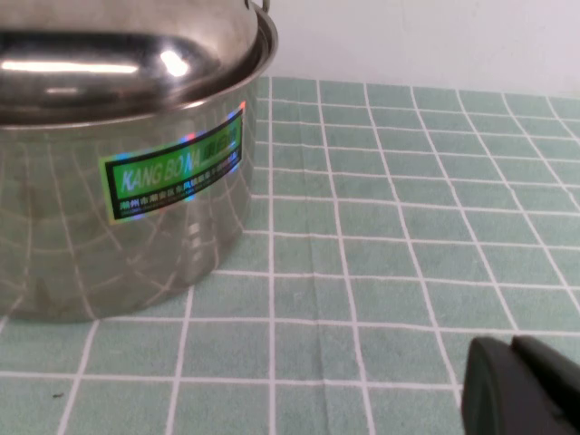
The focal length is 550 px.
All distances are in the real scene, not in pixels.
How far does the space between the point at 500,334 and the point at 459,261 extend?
63 mm

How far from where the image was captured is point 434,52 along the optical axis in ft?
1.829

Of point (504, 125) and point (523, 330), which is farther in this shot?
point (504, 125)

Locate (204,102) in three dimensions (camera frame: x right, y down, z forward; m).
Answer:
(-0.038, -0.058, 0.252)

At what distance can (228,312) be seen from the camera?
0.317m

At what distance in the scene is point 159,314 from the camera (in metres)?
0.310

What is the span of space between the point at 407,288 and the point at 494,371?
0.255 m

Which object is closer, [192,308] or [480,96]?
[192,308]

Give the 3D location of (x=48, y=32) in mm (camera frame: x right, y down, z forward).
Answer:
(-97, -80, 225)

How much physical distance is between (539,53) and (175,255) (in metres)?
0.461

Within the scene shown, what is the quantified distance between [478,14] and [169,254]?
410 mm

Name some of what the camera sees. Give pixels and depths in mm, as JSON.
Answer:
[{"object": "green label", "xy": [172, 172], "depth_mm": 264}, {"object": "steel pot", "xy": [118, 217], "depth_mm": 261}]

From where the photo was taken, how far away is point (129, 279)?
291mm

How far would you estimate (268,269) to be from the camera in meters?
0.347

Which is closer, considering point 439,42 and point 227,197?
point 227,197

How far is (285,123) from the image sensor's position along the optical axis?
19.13 inches

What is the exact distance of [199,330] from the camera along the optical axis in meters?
0.305

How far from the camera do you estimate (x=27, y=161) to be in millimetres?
226
